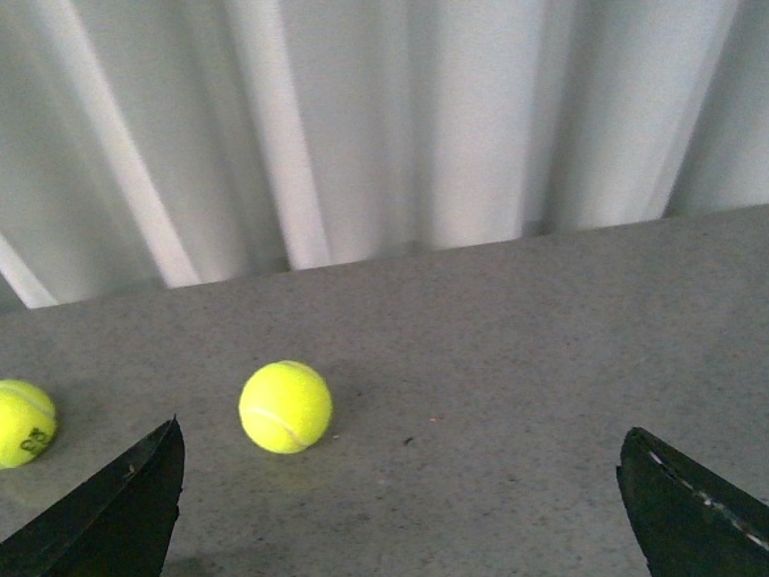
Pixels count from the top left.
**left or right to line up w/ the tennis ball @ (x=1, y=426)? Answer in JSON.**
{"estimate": "left"}

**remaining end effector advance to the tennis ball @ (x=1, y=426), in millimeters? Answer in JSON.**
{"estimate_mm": 222}

